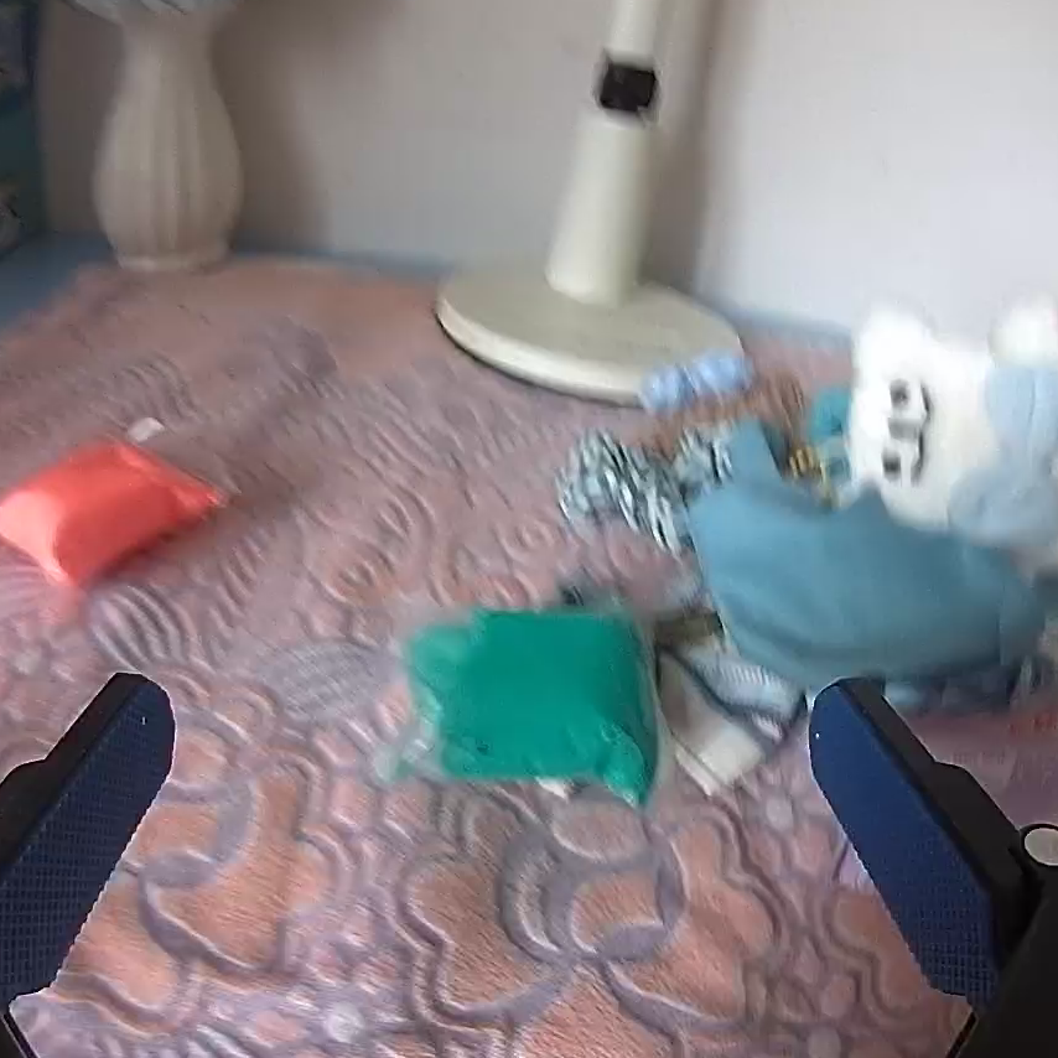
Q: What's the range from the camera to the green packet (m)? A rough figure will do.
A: approximately 0.15 metres
